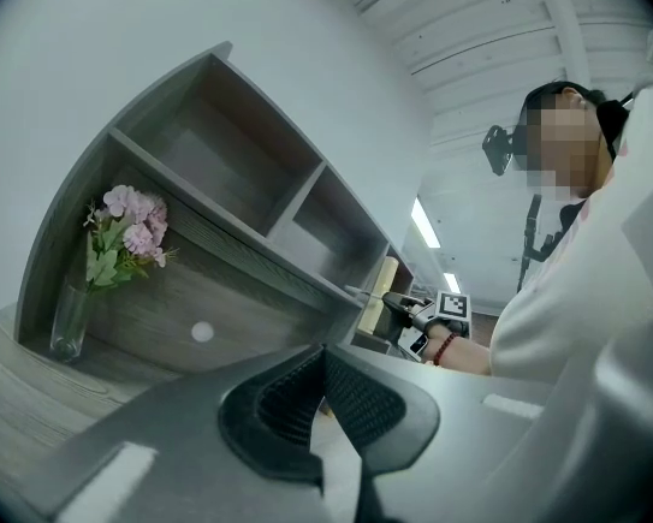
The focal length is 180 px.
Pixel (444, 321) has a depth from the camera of 298 mm.
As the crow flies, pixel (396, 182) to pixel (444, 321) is 733 mm.
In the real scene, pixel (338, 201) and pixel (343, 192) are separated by 41 mm, point to point.
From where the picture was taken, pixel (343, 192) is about 420 mm away.
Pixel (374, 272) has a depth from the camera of 517 mm.
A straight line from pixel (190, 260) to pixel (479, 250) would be 3660 mm long.
